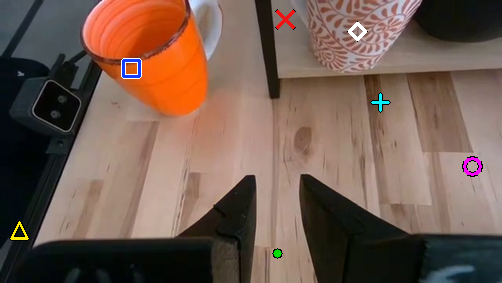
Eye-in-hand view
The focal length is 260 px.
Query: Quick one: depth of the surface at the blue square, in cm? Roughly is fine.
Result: 19 centimeters
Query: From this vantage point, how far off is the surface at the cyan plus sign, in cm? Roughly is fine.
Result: 26 centimeters
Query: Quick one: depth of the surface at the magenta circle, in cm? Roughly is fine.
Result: 23 centimeters
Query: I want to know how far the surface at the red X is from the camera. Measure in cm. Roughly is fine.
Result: 26 centimeters
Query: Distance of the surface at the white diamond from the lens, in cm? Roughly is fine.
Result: 18 centimeters
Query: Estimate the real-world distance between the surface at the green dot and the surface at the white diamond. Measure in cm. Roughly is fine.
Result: 18 centimeters
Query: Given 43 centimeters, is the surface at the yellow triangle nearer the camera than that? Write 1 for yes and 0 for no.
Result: 1
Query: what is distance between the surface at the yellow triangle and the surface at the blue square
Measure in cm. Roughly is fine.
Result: 20 centimeters
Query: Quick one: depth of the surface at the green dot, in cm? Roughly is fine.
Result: 21 centimeters
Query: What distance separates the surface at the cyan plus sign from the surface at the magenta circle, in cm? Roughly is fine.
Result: 10 centimeters
